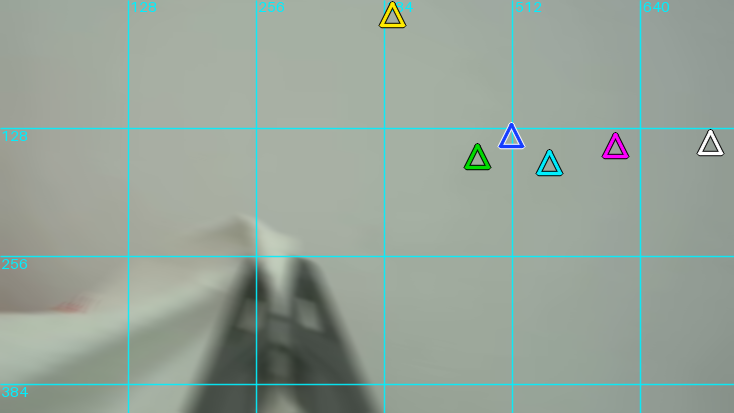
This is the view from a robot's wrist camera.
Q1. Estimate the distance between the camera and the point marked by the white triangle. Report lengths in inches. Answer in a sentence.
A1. I'd estimate 13.0 inches.

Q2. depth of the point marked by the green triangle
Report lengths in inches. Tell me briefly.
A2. 12.7 inches or so.

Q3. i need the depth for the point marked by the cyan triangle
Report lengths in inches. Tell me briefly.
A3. Roughly 12.8 inches.

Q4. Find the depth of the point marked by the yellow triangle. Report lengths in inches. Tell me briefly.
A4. Approximately 11.9 inches.

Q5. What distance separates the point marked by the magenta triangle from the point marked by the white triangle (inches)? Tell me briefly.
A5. About 2.3 inches, straight-line.

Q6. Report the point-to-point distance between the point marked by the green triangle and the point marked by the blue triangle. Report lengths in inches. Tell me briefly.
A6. Around 1.0 inches.

